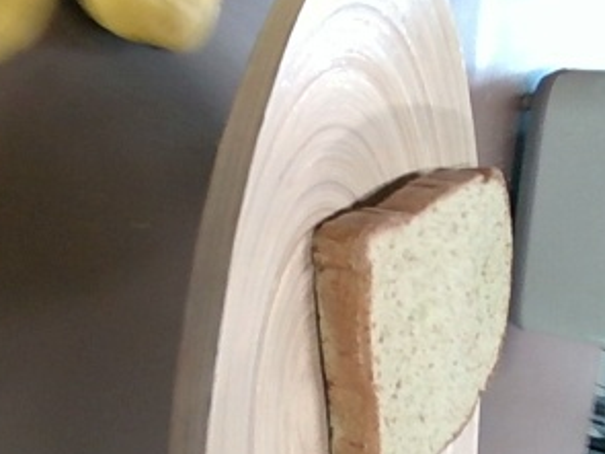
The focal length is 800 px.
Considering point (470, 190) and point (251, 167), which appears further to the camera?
point (470, 190)

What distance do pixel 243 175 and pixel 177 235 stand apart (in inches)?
7.67

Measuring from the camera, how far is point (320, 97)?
0.711 ft

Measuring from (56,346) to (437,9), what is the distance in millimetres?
175

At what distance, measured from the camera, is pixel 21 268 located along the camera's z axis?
260 millimetres

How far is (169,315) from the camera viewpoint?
33.3 centimetres

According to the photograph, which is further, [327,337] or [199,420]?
[327,337]

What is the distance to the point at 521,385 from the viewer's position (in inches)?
35.47

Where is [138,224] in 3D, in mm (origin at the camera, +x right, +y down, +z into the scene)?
(-65, -1, 308)

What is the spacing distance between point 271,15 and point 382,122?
104 millimetres

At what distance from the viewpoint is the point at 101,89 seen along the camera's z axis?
28.0cm

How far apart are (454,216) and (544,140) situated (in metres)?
0.463

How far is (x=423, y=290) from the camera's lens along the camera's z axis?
10.78 inches

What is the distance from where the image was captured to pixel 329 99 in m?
0.223

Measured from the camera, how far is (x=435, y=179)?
0.296m

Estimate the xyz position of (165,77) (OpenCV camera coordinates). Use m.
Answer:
(-0.054, -0.058, 0.309)

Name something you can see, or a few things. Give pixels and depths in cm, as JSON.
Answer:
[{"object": "toast", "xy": [415, 333], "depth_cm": 27.3}]
